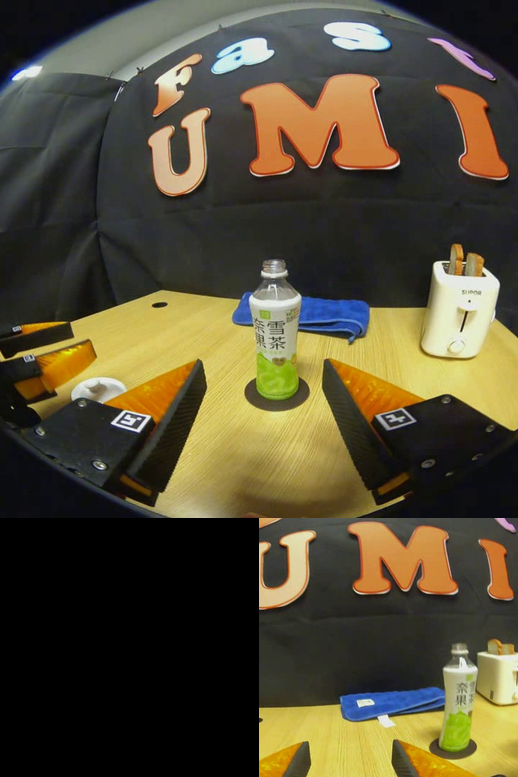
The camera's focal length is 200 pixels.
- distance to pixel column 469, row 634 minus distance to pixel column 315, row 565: 9.2 cm.
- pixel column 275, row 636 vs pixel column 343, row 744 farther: Pixel column 275, row 636.
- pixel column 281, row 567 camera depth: 54.3 cm.
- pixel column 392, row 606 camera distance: 62.6 cm.
